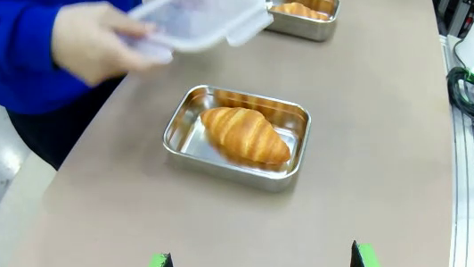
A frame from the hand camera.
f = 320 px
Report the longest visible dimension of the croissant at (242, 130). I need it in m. My estimate is 0.130 meters.
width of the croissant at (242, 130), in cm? About 7.0 centimeters.
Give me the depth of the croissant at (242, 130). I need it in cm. It's roughly 43.6 centimeters from the lens.
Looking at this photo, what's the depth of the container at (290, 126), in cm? Somewhere near 48.0 centimeters.
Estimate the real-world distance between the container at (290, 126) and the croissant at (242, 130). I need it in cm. Best guess: 8.2 centimeters.
